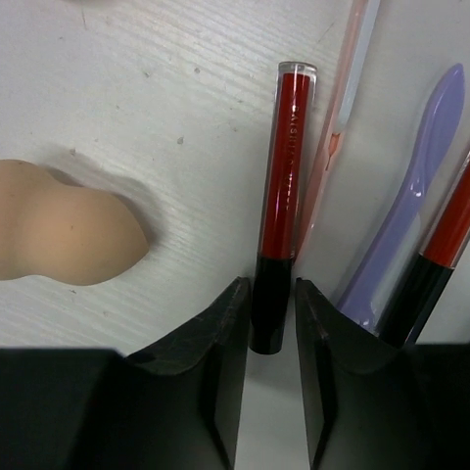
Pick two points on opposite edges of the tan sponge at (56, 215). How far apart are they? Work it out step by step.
True size ≈ 3.3 cm
Endpoints: (53, 279), (59, 179)
Size in pixels = sqrt((59 - 53)^2 + (279 - 179)^2) = 100 px
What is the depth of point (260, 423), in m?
0.167
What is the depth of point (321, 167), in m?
0.140
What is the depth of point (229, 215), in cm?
14.4
